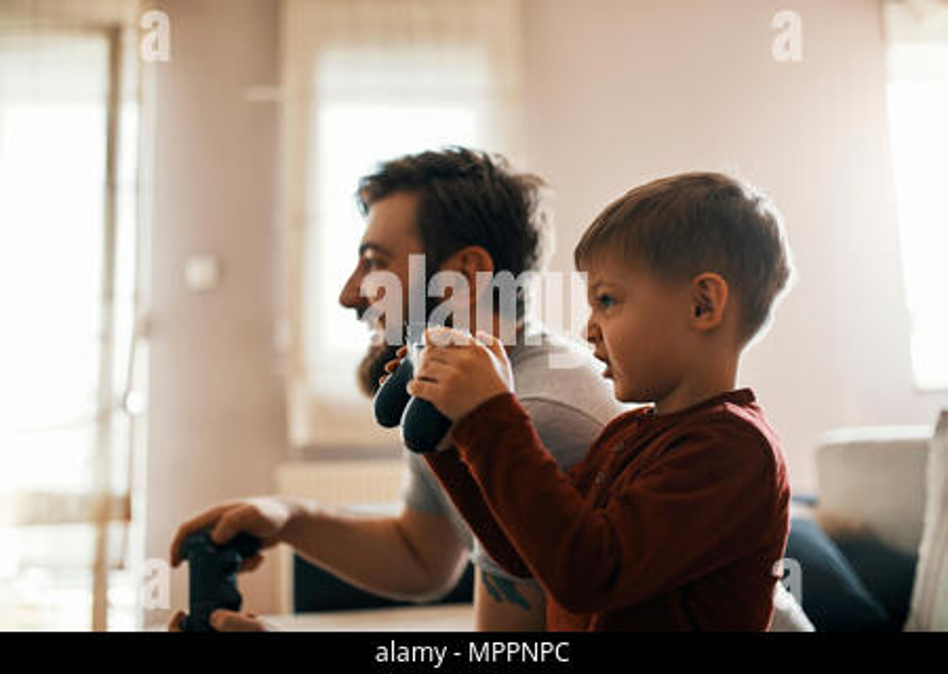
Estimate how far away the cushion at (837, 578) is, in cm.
124.8
